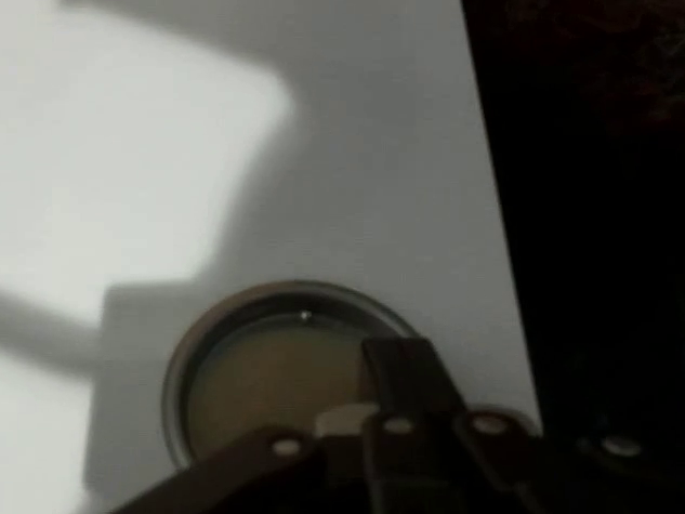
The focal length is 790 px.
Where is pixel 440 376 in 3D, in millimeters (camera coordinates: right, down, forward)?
(18, 22, 149)

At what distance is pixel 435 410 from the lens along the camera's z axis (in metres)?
0.136

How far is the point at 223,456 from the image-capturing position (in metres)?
0.114

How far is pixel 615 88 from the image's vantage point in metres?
0.654

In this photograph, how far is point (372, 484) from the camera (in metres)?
0.104

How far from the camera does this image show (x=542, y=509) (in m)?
0.100

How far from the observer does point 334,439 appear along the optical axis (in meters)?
0.130

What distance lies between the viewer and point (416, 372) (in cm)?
15.0

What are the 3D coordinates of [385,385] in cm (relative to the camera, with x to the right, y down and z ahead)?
(0.8, 2.3, 14.5)

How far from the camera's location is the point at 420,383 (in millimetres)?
146

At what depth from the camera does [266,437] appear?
0.118 metres
